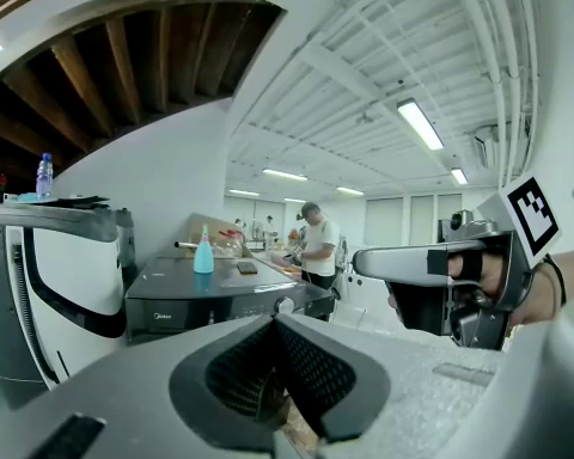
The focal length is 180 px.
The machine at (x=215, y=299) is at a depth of 19.1 inches.
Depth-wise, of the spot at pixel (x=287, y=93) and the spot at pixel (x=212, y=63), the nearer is the spot at pixel (x=212, y=63).
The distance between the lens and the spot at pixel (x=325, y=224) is 72.5 inches.
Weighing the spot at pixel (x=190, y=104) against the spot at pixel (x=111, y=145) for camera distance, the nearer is the spot at pixel (x=111, y=145).
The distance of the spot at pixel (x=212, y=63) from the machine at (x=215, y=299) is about 70.3 inches.
